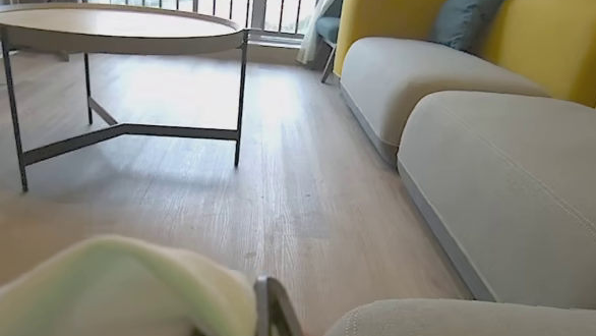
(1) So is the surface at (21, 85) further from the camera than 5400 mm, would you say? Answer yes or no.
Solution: No.
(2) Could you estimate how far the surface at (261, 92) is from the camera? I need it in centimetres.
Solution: About 274.3 cm.
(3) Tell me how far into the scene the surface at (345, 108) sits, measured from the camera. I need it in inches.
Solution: About 102.9 in.
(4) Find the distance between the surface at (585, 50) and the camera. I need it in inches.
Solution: About 66.7 in.
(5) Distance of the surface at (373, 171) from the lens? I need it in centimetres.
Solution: About 182.0 cm.
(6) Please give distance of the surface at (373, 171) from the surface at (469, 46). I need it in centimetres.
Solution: About 91.5 cm.
